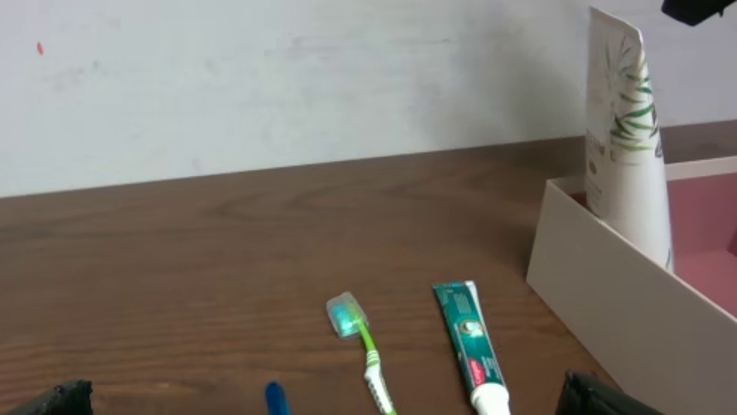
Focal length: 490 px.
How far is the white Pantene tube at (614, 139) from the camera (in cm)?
29.3
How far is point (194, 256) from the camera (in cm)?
46.3
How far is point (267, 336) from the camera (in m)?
0.364
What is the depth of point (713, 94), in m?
0.663
